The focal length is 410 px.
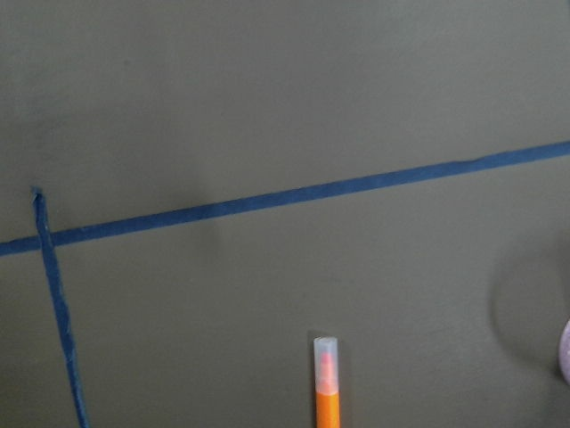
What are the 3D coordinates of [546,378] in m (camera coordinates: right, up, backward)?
(0.192, -0.119, -0.303)

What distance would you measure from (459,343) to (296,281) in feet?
0.416

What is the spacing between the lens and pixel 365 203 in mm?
293

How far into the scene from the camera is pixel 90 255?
11.23 inches

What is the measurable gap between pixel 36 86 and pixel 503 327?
0.368 m

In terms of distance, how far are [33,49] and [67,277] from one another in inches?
6.16

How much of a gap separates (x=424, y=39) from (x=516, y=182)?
0.397 ft

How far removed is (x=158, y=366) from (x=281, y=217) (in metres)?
0.136

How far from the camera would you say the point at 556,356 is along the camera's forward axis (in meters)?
0.303

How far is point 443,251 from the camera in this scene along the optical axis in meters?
0.297

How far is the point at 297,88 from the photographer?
0.288 metres

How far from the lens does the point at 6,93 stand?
279mm

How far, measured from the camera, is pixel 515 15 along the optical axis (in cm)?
29.4

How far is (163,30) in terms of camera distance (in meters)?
0.282

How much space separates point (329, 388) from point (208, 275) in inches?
4.57

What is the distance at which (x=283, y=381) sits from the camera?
0.294 meters

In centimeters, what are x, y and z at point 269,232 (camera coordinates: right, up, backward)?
(-1.1, -1.1, -29.1)

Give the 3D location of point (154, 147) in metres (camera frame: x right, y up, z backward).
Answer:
(-0.090, 0.047, -0.285)
